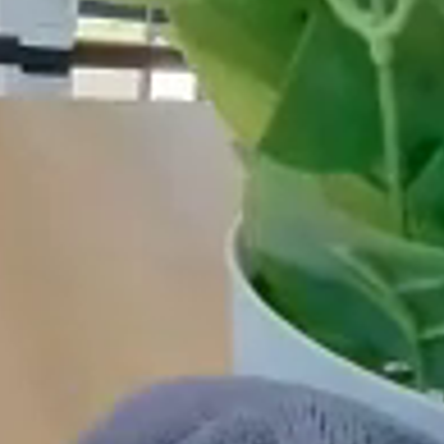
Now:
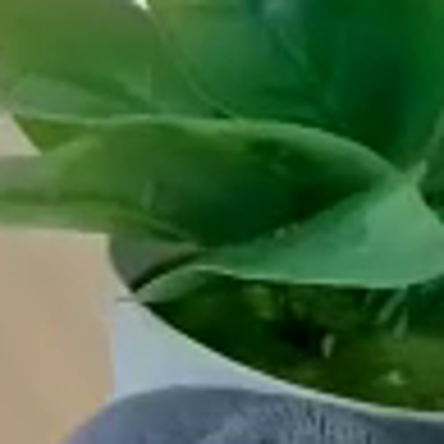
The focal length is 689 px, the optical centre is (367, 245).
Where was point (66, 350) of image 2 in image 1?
[23, 361]
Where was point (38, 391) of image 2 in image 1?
out of view
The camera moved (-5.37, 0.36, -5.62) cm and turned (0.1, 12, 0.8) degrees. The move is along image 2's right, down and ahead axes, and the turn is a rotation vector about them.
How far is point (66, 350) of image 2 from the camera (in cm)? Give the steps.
Same point in image 1: (23, 361)
Lens distortion: too large to triangulate
Depth by eye ≈ 26.6 cm
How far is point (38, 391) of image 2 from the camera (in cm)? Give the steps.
Same point in image 1: out of view, so can't triangulate
Depth by eye ≈ 23.6 cm
